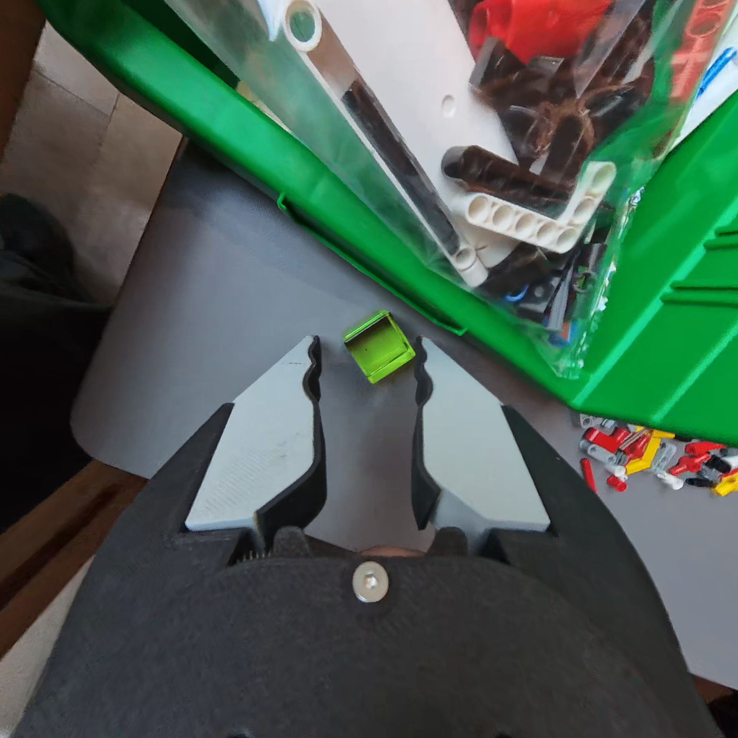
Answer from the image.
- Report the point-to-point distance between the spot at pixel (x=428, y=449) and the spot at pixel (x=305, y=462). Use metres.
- ~0.031m
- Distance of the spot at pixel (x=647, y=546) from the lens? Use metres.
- ~0.230m
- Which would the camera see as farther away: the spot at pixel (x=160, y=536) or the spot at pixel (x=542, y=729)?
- the spot at pixel (x=160, y=536)
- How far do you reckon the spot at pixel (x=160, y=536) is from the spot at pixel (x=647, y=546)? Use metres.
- ~0.316m
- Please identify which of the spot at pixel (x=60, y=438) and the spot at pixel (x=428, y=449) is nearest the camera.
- the spot at pixel (x=428, y=449)
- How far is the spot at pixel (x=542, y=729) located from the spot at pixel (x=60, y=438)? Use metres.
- ~0.309m
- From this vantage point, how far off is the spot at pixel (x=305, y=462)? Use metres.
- ~0.074m
